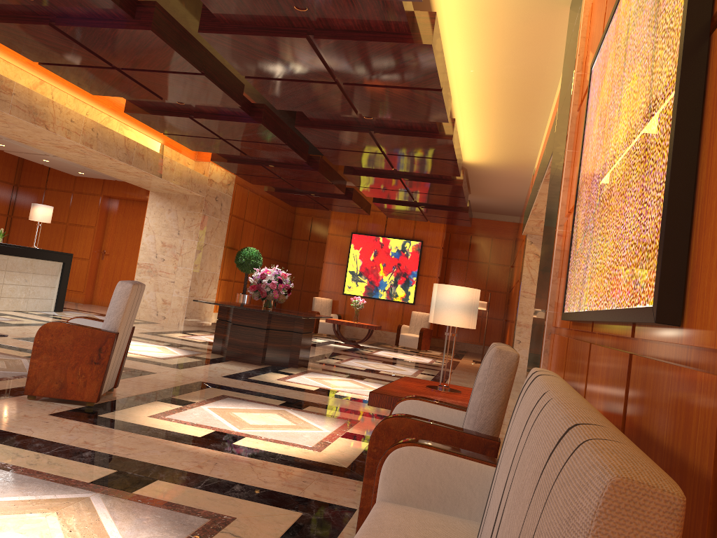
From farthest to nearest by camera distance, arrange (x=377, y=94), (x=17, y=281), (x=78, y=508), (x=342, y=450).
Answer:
(x=17, y=281), (x=377, y=94), (x=342, y=450), (x=78, y=508)

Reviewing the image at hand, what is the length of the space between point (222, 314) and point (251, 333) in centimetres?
78

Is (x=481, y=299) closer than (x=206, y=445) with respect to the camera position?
No

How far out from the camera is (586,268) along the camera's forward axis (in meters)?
2.73

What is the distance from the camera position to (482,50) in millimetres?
7307

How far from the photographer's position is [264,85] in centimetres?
691

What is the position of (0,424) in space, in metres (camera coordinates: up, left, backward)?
(-1.12, 2.22, -3.85)

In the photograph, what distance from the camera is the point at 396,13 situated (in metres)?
4.96

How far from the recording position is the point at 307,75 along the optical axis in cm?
640

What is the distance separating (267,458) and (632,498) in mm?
3548

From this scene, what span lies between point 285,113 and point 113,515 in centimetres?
913

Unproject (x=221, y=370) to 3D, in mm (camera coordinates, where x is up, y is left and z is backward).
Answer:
(-1517, 1648, -7468)

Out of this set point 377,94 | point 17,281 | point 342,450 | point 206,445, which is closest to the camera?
point 206,445

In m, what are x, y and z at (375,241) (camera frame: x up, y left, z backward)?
(0.08, -0.47, -17.01)

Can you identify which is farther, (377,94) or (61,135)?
(61,135)

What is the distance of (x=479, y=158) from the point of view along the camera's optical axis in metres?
12.4

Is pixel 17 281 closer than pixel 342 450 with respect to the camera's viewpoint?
No

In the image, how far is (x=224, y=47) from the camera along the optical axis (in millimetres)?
5959

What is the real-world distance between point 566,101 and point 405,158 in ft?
14.7

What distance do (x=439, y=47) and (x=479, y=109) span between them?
153 inches

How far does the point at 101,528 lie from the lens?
2.56 metres

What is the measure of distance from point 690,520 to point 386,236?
15.8m

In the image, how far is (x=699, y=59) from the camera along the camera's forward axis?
1.50m
